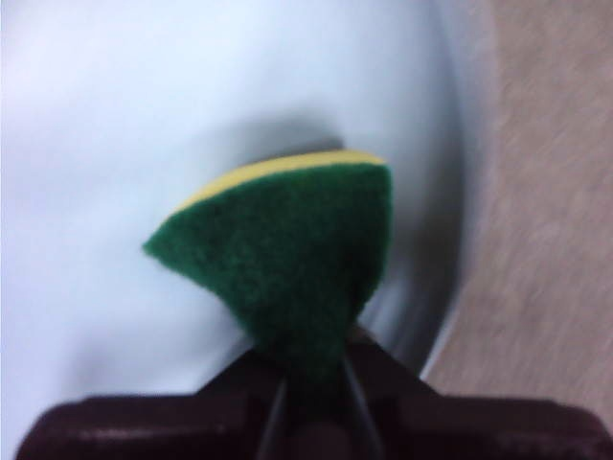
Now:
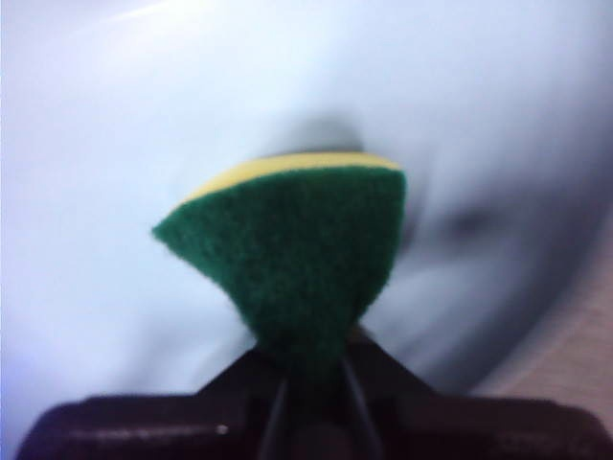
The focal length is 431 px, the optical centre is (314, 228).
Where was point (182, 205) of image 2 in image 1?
moved
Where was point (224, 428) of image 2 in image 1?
on the gripper
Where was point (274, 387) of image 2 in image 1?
on the gripper
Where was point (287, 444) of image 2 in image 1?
on the gripper
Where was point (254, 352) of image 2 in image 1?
on the gripper
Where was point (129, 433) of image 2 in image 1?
on the gripper
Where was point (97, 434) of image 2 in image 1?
on the gripper
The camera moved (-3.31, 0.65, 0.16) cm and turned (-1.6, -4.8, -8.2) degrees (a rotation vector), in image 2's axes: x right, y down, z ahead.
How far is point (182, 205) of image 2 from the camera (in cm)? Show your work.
Match in image 1: it moved, so can't triangulate
Estimated depth ≈ 10.2 cm
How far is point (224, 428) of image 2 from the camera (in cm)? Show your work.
Match in image 1: it moves with the camera, so can't triangulate
Estimated depth ≈ 5.3 cm
